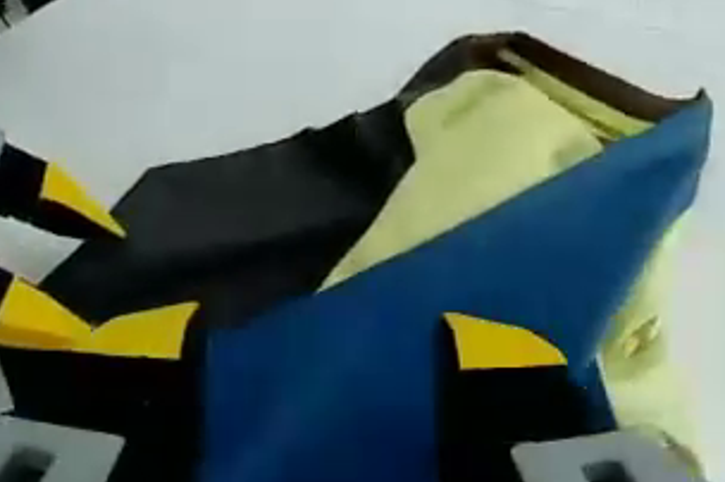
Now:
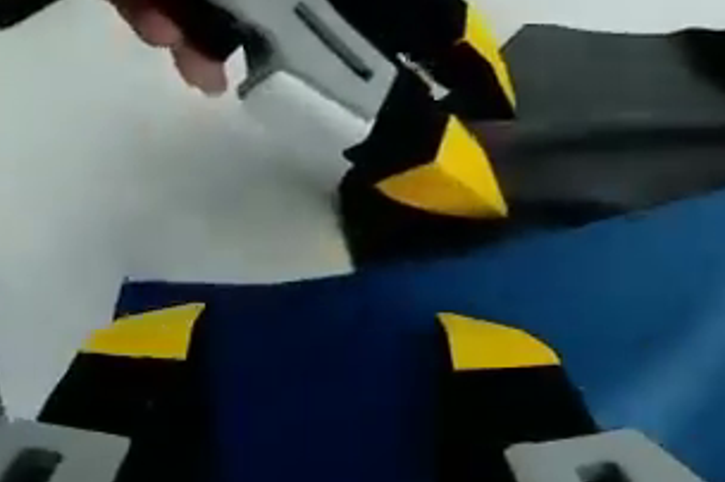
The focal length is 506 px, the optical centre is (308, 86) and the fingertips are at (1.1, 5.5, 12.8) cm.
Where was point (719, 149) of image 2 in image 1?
[318, 251]
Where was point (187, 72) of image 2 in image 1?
out of view
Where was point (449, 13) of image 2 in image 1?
[27, 177]
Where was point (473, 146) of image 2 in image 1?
[44, 298]
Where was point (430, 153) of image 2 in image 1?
out of view
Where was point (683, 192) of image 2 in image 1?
[271, 304]
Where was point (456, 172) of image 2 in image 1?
[30, 324]
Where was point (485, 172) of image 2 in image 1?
[66, 317]
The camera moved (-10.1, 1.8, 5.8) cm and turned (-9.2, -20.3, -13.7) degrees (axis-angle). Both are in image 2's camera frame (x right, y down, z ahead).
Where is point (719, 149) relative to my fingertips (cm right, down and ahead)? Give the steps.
In image 1: (318, 251)
Lens distortion: too large to triangulate
Depth by eye: about 15.6 cm
Right of the camera: about 16.9 cm
Down from the camera: about 2.6 cm
Offset = (right, down, depth) - fingertips = (16.9, 2.6, 15.6) - (1.1, 5.5, 12.8) = (15.8, -2.9, 2.8) cm
Would the fingertips close on that exact spot? no
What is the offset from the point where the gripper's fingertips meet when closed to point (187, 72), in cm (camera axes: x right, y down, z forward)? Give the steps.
In image 1: out of view, so can't triangulate
Depth by eye: about 13.8 cm
Right of the camera = (x - centre x) * depth / focal length = (187 - 308) * 13.8 / 506 = -3.3 cm
Down from the camera = (y - centre y) * depth / focal length = (72 - 86) * 13.8 / 506 = -0.4 cm
Offset = (right, down, depth) - fingertips = (-3.3, -0.4, 13.8) - (1.1, 5.5, 12.8) = (-4.4, -5.9, 1.0) cm
Would the fingertips close on that exact spot? no
